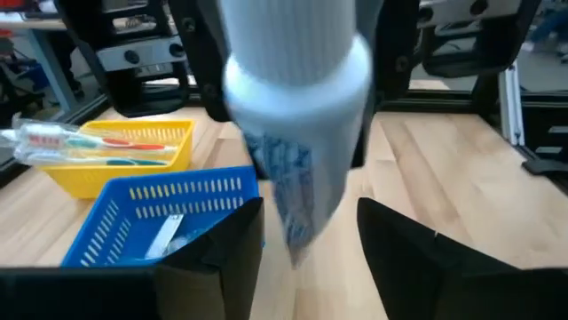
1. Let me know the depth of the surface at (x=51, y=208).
340 millimeters
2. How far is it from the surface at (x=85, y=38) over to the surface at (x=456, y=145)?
490 millimeters
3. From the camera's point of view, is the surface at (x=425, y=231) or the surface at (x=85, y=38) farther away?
the surface at (x=85, y=38)
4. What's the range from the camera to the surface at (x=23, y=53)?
2581 millimeters
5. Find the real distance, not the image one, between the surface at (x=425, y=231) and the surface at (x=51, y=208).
416 millimeters
